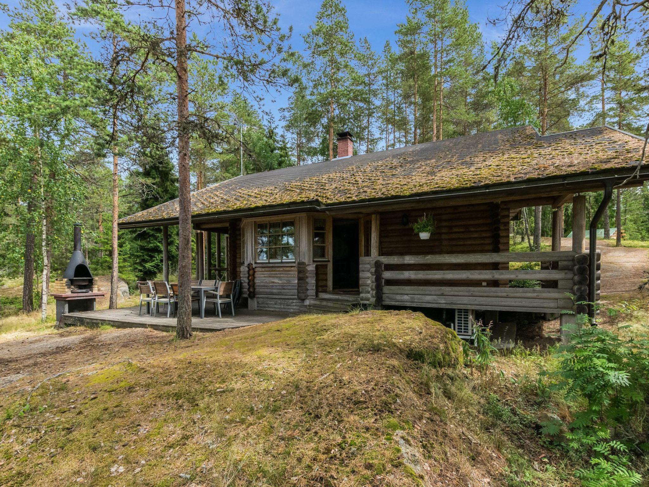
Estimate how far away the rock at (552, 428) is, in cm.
255.1
